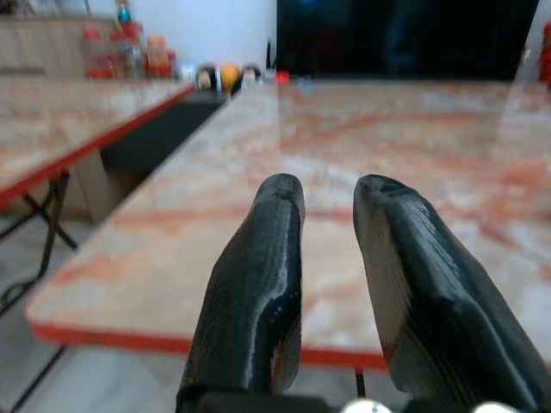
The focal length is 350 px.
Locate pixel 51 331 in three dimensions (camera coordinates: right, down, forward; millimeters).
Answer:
(-132, 77, 204)

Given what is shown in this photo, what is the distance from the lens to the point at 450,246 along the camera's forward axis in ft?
0.209

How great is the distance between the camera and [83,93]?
833mm

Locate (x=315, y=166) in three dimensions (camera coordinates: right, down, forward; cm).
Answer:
(4.8, -4.1, 41.3)

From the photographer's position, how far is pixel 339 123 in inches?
23.05

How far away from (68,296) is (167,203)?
12.7cm

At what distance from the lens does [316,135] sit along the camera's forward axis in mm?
524

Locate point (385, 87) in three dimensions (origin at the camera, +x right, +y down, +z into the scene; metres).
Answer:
(0.290, -0.299, 0.911)

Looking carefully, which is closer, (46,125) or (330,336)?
(330,336)

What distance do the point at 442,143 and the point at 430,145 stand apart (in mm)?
27

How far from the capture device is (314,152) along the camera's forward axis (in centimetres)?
45.6

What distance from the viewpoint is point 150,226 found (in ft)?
0.968

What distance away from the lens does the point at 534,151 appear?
463 millimetres

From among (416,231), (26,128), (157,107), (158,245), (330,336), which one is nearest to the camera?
(416,231)

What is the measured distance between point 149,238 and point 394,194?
0.241 metres

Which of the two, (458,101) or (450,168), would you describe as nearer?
(450,168)

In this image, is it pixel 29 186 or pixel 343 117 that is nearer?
pixel 29 186

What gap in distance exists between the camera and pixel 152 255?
10.24 inches

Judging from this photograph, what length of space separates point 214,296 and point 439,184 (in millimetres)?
357

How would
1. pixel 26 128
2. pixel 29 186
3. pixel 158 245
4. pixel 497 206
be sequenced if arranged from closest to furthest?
pixel 158 245
pixel 497 206
pixel 29 186
pixel 26 128

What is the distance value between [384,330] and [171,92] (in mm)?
876

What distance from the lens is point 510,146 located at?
1.578 feet

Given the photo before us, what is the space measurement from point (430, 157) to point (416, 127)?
14.4 cm
